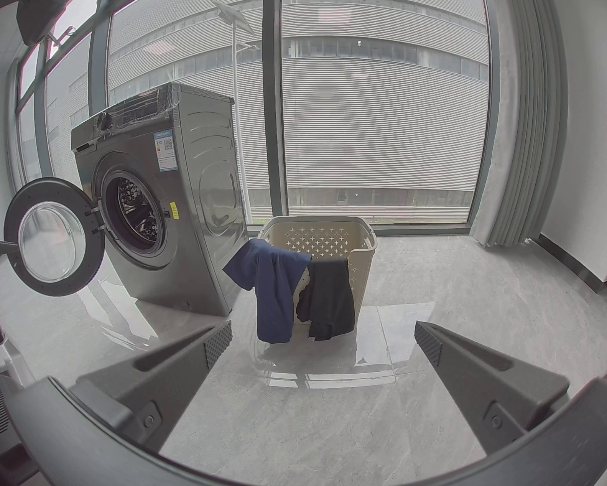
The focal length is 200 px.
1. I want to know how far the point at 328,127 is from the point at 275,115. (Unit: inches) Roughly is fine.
roughly 13 inches
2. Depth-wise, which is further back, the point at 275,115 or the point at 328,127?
the point at 328,127
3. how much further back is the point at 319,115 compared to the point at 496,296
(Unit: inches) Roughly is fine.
roughly 13 inches
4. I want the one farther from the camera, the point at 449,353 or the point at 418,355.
the point at 418,355
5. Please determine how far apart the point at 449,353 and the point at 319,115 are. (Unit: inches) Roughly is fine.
roughly 50 inches
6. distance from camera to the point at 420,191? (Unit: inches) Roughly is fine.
roughly 48 inches
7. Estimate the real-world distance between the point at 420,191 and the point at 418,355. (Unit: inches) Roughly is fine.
roughly 43 inches
